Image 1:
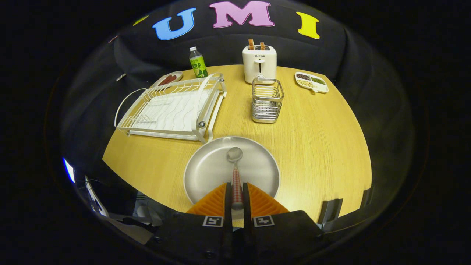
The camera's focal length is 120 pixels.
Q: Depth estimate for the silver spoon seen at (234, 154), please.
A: Somewhere near 0.251 metres.
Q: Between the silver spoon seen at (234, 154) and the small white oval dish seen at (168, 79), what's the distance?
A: ~0.646 metres
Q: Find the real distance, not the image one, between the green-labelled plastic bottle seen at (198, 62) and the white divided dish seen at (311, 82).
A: Close to 0.490 metres.
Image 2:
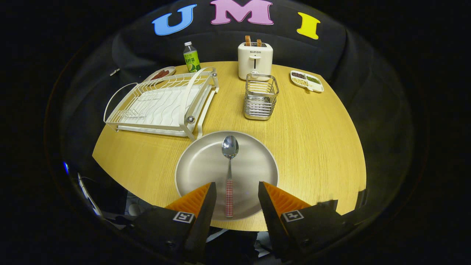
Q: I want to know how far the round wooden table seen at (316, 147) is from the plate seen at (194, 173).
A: 0.283 metres or so.
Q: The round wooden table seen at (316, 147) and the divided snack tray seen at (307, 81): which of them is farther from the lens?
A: That would be the divided snack tray.
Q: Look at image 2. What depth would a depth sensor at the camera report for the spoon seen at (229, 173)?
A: Estimated at 0.219 metres.
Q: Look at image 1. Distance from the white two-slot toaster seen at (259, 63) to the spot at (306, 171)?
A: About 0.393 metres, straight-line.
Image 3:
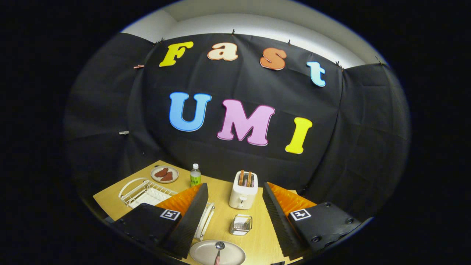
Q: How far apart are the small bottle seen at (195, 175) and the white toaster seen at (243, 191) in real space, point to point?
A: Estimated: 0.255 metres.
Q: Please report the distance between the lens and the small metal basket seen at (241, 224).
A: The camera is 0.387 metres from the small metal basket seen at (241, 224).
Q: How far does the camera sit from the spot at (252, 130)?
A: Maybe 0.795 metres.
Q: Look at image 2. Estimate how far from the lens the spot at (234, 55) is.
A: I'd estimate 0.560 metres.
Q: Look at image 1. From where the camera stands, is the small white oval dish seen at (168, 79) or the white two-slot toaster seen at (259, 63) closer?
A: The white two-slot toaster, I think.
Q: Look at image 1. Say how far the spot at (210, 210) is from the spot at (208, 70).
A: Close to 0.709 metres.
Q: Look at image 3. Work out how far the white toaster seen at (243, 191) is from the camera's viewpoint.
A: It's 0.487 metres away.
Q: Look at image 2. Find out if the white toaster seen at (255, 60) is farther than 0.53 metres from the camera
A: No.
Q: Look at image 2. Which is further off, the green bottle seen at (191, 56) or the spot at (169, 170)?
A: The green bottle seen at (191, 56) is further.
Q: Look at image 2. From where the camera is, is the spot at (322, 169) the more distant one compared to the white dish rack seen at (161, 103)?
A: No.
